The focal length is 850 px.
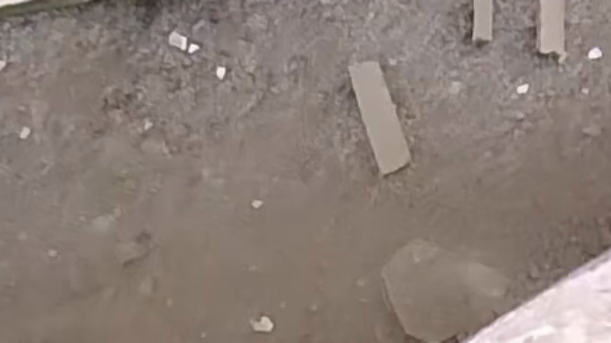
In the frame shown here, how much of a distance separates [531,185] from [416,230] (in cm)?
11.2

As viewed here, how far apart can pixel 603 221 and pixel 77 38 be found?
1.690ft

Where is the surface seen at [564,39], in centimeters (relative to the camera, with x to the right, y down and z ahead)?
(25.0, -12.7, 79.6)

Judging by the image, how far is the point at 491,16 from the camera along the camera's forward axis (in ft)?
2.636

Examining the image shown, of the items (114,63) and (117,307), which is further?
(114,63)

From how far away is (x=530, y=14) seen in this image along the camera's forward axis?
0.807 metres

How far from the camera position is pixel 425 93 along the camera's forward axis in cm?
77.6

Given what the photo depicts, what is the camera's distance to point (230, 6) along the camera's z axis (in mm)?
845

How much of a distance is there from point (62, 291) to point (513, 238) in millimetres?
385

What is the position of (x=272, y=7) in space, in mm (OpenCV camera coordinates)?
(-32, -162, 834)

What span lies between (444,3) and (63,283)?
1.415 ft

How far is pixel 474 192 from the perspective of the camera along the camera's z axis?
2.417 ft

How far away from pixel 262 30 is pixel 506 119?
9.90 inches

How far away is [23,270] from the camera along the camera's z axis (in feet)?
2.425

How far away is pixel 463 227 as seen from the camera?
0.729m

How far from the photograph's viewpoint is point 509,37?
803mm

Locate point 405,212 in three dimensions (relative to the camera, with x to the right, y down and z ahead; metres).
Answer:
(0.088, 0.036, 0.741)

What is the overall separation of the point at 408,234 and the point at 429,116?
113 mm

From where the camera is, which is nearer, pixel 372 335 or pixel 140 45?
pixel 372 335

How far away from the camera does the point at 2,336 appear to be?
28.95 inches

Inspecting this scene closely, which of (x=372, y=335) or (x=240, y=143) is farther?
(x=240, y=143)
